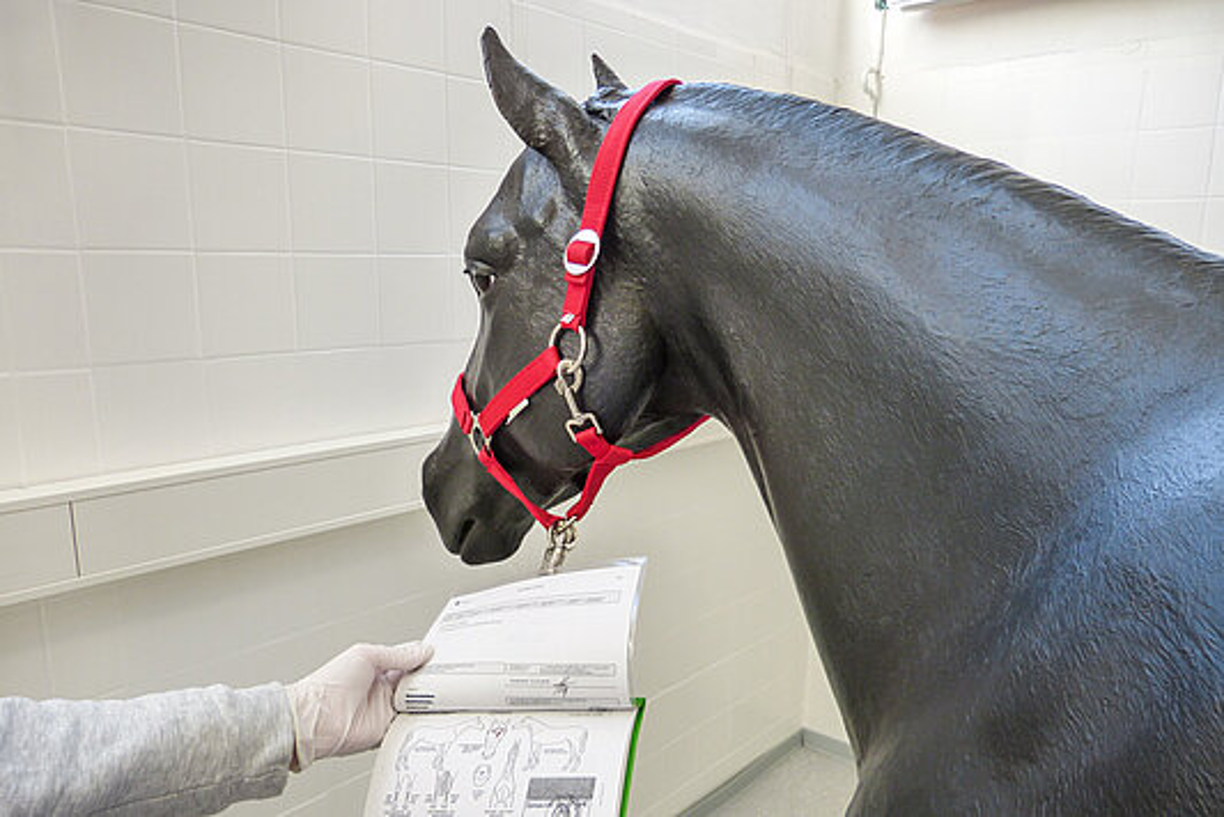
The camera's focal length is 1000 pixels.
**Straight-line distance, the printed document page @ (533, 646) to the white latex glove @ (350, 701)? No need to be exact. Tell me briefly.**
0.19 m

**Can you tell how far the white latex glove @ (350, 701) is from the camera? No need to be exact. Tell me briefly.**
Approximately 0.82 m.

**From this vantage point, how far off is the printed document page @ (533, 646)? No need to be exact. Tell me briefly.**
Looks like 0.74 m.

**I want to know how far point (563, 189) is from point (926, 512). No need to be exact. Answer in a sentence.**
I get 0.34 m.

**Camera-to-point (1098, 336) range? No need to be exact. Tell me briefly.**
About 0.52 m from the camera.

